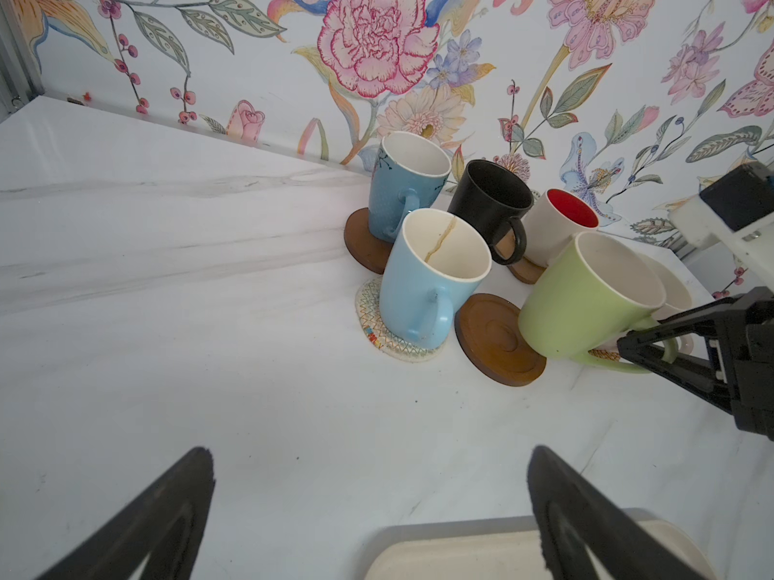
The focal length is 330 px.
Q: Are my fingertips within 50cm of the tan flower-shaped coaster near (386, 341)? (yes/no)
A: yes
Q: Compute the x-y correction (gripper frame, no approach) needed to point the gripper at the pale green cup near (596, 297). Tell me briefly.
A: Move 17.9cm right and 3.8cm down.
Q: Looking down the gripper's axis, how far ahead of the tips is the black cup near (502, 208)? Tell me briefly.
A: About 29.0cm, forward only.
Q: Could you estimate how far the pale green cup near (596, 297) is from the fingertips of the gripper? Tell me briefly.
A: My estimate: 24.5cm.
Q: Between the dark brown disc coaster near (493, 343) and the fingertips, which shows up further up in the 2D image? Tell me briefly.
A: The dark brown disc coaster near (493, 343) is further up in the 2D image.
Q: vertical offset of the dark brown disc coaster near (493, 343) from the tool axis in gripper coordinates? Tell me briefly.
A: It's 13.1cm down in the gripper's frame.
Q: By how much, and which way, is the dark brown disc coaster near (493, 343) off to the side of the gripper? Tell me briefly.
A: Estimate: 13.5cm right.
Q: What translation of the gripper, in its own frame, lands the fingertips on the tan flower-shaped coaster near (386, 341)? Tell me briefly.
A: The gripper should go 1.6cm right, 10.7cm down and 20.2cm forward.
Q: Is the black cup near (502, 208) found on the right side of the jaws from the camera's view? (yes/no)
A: yes
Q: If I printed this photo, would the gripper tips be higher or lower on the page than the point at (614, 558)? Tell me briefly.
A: The gripper tips are higher in the photo.
